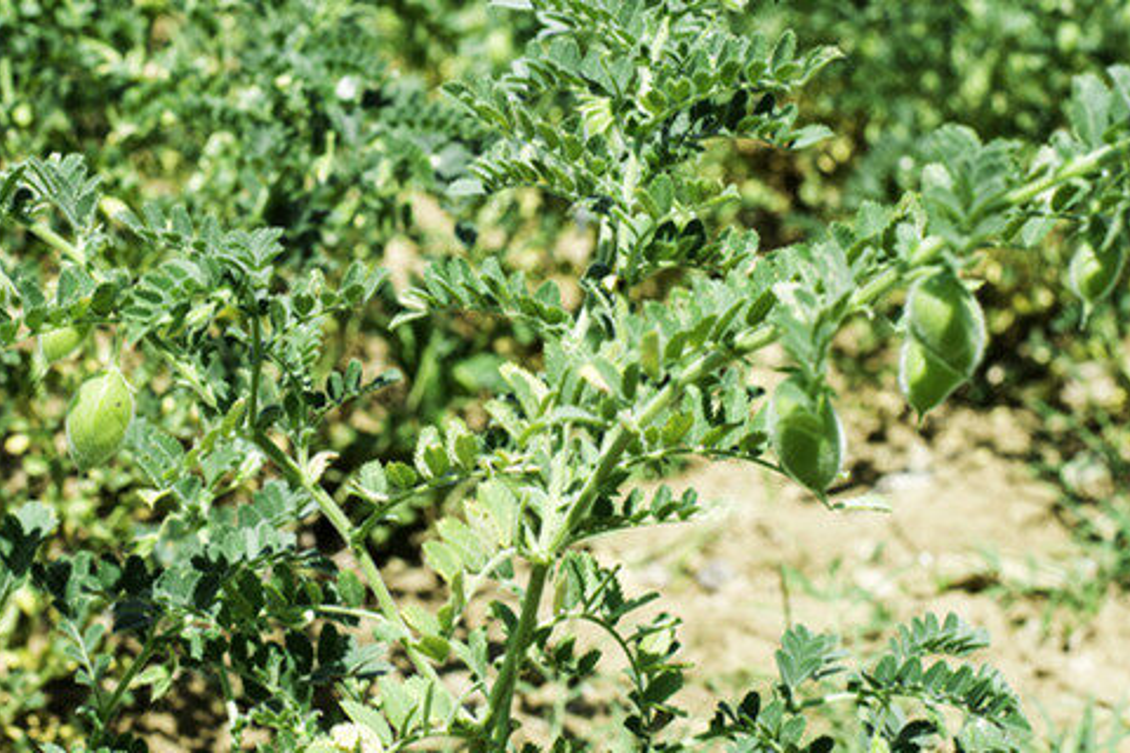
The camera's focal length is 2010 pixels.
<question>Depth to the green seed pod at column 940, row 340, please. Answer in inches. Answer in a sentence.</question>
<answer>The distance between the lens and the green seed pod at column 940, row 340 is 12.6 inches.</answer>
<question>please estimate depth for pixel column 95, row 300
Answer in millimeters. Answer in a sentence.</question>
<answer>Measured from the camera, pixel column 95, row 300 is 373 millimeters away.</answer>
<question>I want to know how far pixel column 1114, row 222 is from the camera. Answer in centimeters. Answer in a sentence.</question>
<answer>Pixel column 1114, row 222 sits 32.3 centimeters from the camera.</answer>
